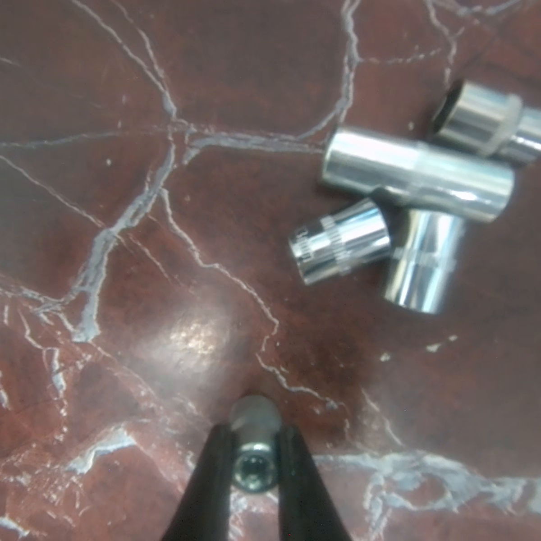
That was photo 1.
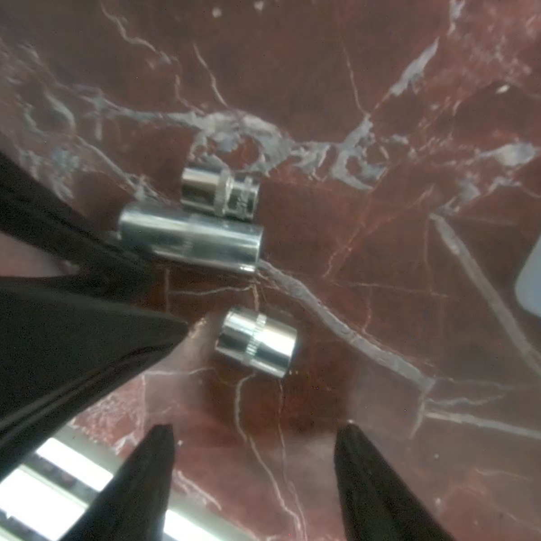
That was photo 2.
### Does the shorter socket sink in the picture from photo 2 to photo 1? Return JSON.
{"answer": "no"}

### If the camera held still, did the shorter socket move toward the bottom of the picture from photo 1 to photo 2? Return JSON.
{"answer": "yes"}

